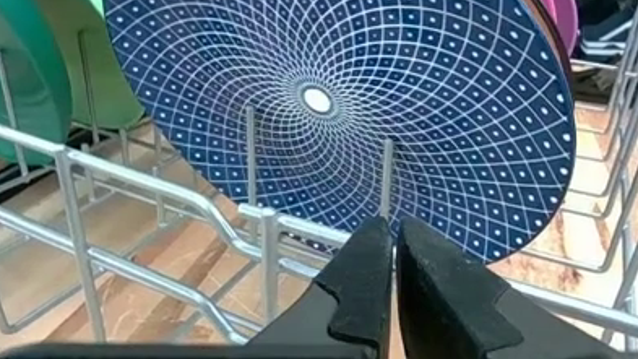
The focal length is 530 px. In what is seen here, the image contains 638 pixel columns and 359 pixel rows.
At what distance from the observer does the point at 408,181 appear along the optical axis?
0.236m

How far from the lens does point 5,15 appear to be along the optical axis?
0.276 m

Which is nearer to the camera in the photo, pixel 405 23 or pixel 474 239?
pixel 405 23

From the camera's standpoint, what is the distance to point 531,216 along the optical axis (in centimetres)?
20.3

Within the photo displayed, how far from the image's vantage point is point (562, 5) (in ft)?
1.442

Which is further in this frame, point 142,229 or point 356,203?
point 142,229

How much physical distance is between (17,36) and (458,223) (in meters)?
0.252

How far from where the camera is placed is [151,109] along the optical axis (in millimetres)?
305

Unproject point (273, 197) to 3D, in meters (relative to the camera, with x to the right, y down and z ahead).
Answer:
(-0.026, 0.010, 0.303)

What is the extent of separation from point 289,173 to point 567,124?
0.150 m

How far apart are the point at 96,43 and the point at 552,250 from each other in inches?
14.61

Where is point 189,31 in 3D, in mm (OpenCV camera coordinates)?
(-59, -68, 239)

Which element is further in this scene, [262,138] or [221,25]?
[262,138]

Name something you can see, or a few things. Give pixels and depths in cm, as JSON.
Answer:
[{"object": "blue patterned plate", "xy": [343, 67], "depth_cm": 21.2}]

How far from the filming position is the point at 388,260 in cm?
8.4

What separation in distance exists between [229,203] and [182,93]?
0.165m

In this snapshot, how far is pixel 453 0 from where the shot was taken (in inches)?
6.50

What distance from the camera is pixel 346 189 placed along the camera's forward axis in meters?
0.266
